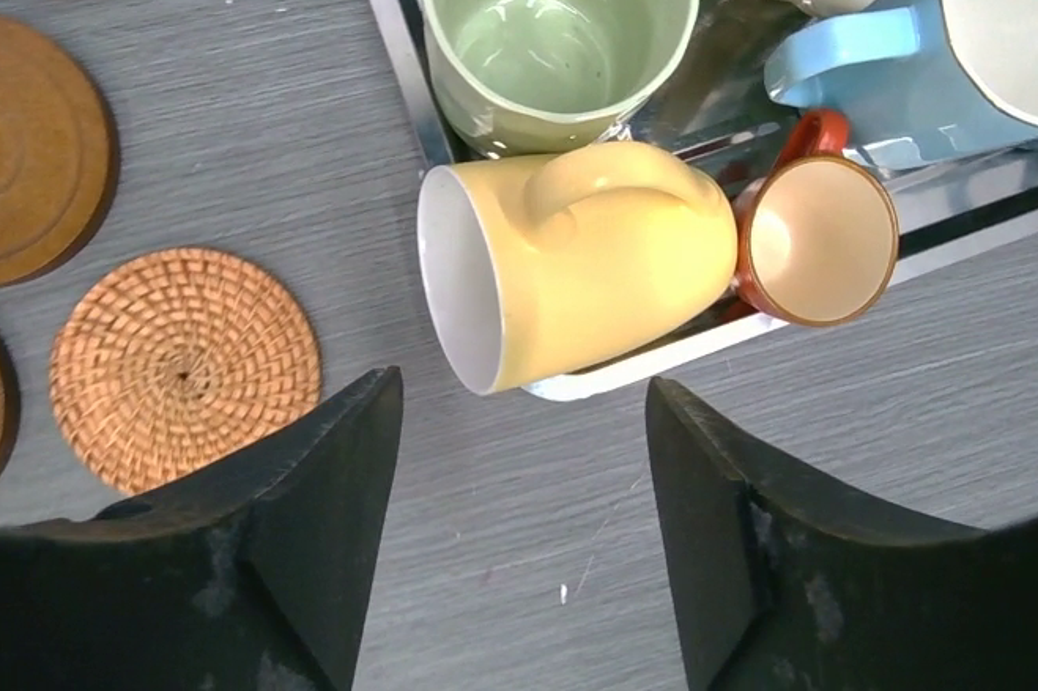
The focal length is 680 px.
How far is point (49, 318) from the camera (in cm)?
27.9
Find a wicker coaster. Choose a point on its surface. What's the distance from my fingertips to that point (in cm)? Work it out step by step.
Where the fingertips would meet: at (517, 392), depth ~ 14.9 cm
Wicker coaster: at (186, 348), depth ~ 28.1 cm
Ahead = object depth - fingertip depth = 28.1 - 14.9 = 13.2 cm
Right of the fingertips ~ -14.0 cm
Down from the fingertips ~ -0.3 cm
Straight-line distance = sqrt(ahead**2 + right**2 + down**2) = sqrt(13.2**2 + (-14.0)**2 + (-0.3)**2) = 19.2 cm
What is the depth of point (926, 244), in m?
0.316
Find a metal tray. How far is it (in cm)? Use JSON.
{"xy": [980, 202], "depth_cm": 32.1}
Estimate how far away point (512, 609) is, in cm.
30.0
